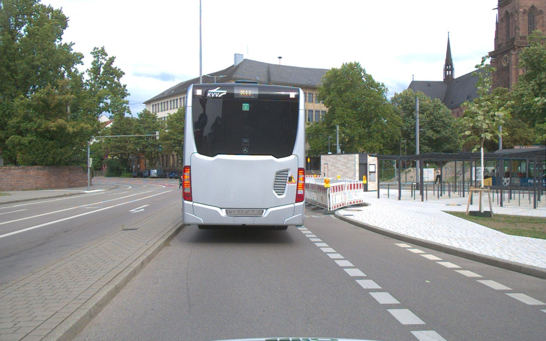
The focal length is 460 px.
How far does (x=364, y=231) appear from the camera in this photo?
12179mm

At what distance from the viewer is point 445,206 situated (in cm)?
2189

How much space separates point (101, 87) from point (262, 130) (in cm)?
4993

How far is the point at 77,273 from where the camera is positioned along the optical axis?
20.8ft

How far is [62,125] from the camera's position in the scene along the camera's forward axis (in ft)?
150

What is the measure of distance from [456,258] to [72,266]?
641cm

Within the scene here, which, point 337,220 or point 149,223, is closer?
point 149,223

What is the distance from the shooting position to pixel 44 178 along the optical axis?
153ft

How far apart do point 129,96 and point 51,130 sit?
10686mm

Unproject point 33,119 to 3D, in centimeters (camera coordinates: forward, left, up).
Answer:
(4750, 2519, 479)

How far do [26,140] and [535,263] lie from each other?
48914mm

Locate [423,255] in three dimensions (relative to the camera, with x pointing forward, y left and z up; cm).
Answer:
(851, -271, -155)

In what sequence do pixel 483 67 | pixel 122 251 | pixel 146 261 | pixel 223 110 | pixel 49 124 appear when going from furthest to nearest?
pixel 49 124 > pixel 483 67 > pixel 223 110 > pixel 122 251 > pixel 146 261

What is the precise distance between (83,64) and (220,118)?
51.3 meters

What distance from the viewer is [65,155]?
47401 millimetres

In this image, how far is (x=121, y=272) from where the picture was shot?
6176 mm

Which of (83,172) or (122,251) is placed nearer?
(122,251)

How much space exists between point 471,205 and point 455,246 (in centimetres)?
1453

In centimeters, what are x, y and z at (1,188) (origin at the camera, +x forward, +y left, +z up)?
(4182, 2511, -178)

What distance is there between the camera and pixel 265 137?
9.17 meters

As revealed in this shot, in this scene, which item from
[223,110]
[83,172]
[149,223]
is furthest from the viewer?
[83,172]

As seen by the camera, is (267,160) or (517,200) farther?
(517,200)

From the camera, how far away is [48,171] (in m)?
47.1
